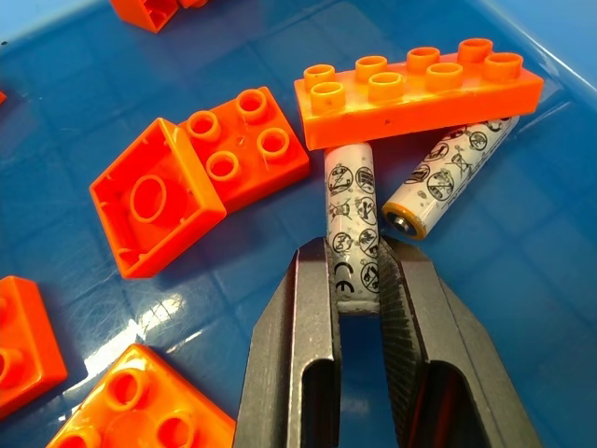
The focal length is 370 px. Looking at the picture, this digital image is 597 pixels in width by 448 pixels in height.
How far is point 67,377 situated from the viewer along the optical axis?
0.103 metres

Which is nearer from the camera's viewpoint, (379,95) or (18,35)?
(379,95)

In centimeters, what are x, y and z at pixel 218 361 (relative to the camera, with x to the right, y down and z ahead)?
(-2.1, 3.8, 10.1)

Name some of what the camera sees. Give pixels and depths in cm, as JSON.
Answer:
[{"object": "stud-up square brick", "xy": [245, 146], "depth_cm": 11.3}, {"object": "long orange brick", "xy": [416, 89], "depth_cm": 10.2}]

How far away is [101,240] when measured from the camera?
11.9cm

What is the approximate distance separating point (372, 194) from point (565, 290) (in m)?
0.059

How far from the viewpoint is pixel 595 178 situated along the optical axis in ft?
0.357

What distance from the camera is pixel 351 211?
0.096 metres

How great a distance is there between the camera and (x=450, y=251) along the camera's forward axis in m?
0.106

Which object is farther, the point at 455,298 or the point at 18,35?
the point at 18,35

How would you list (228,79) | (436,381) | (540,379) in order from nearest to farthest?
(436,381) → (540,379) → (228,79)

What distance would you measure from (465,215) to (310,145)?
51 mm

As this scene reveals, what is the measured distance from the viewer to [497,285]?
0.100 meters

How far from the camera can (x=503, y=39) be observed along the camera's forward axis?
13.0 cm

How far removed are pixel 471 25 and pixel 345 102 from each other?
0.073m

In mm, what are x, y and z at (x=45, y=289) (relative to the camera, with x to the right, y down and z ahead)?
(-78, 21, 114)

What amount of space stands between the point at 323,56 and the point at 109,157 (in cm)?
8.8

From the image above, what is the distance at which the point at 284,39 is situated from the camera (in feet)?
0.475
